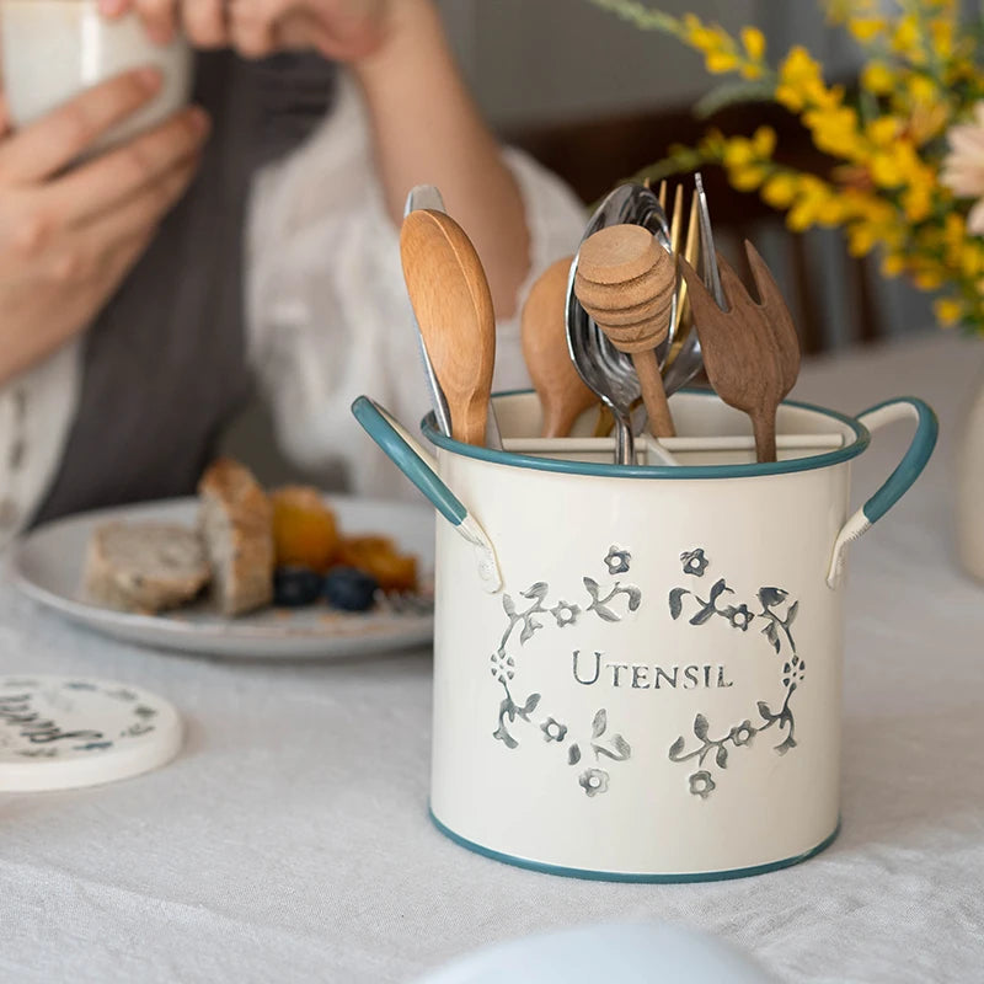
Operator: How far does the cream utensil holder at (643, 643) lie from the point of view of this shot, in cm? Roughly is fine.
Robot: 80
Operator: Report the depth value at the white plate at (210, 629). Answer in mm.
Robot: 1007
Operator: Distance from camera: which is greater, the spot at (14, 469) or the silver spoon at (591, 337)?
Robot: spot at (14, 469)
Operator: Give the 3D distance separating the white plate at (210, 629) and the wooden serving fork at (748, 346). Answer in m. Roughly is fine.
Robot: 0.30
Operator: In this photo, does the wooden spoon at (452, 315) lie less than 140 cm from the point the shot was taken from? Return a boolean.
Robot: True
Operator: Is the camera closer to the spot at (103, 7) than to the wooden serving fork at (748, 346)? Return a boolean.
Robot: False
